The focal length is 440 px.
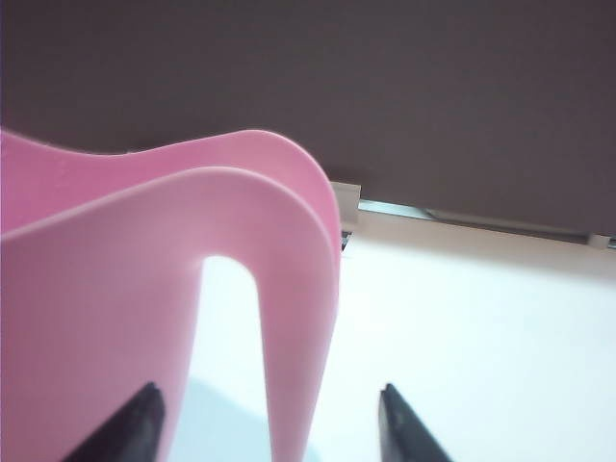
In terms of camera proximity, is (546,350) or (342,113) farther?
(342,113)

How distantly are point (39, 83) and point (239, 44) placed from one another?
1.169 feet

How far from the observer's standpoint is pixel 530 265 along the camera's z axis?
0.55 meters

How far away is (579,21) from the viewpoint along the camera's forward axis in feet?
1.60

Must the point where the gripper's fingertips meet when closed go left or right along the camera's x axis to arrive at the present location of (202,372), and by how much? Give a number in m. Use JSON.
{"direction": "left", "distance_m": 0.079}

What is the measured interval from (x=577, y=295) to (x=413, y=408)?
277 mm

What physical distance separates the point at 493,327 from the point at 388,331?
105 millimetres

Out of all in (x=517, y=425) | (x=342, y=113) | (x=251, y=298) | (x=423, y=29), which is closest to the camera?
(x=517, y=425)

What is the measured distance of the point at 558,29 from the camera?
49.5cm

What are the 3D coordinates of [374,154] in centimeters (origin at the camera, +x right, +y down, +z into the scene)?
(8.7, -10.6, 61.8)

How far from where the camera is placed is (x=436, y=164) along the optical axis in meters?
0.60

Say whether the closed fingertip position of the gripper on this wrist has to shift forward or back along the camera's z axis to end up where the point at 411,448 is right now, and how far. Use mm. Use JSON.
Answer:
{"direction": "back", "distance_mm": 17}

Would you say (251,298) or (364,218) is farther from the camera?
(364,218)

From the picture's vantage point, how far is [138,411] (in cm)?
8.5

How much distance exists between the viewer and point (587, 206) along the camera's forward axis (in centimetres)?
57.8

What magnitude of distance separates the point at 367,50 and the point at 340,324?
0.35 meters

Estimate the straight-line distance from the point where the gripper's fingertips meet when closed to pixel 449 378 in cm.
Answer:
30.0

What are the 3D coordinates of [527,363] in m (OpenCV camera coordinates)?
(0.186, 0.116, 0.382)

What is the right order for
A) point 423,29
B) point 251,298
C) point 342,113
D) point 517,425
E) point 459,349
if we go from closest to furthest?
point 517,425 → point 459,349 → point 251,298 → point 423,29 → point 342,113

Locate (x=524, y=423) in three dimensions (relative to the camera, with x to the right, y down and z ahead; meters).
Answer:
(0.154, 0.142, 0.322)

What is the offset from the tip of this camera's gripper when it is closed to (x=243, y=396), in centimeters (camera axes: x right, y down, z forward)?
(-4.4, 8.8, 23.4)

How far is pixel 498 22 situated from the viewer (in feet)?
1.67

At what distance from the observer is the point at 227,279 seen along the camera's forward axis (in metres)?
0.48

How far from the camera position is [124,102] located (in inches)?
26.79

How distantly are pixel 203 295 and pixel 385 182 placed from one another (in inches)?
12.48

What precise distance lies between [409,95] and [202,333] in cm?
39.1

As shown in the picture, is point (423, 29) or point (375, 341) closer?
point (375, 341)
